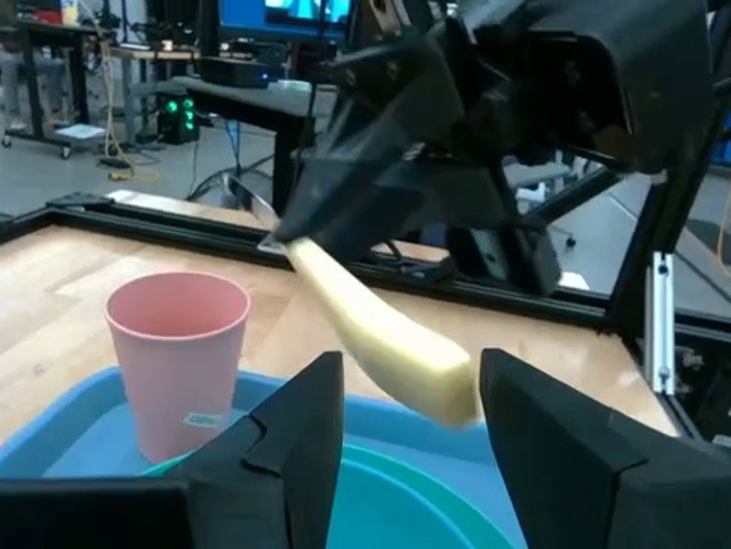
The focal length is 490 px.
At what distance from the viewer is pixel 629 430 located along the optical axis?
0.222 feet

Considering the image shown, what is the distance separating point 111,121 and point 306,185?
15.432ft

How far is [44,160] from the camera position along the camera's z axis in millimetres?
3713

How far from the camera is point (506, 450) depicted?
9.1cm

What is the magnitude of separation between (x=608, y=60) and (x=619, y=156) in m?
0.033

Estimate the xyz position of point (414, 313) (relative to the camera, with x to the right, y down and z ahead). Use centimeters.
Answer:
(5.5, 4.4, 55.6)

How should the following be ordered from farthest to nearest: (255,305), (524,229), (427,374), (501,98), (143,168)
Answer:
(143,168)
(255,305)
(524,229)
(501,98)
(427,374)

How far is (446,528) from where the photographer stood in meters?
0.197

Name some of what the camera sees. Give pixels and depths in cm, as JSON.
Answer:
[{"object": "handle", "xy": [381, 343], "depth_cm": 11.4}]

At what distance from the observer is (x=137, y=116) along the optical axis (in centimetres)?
441.6

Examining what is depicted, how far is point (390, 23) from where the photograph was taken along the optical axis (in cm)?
17.6

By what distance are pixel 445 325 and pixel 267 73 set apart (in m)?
0.858

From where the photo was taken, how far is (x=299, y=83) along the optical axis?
114.5 cm

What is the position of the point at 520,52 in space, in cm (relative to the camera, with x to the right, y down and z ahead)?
(5.5, -8.0, 17.7)

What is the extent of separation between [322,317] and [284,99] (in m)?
0.690

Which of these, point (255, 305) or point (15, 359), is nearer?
point (15, 359)

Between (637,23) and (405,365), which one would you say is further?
(637,23)

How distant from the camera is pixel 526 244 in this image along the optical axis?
0.210 meters
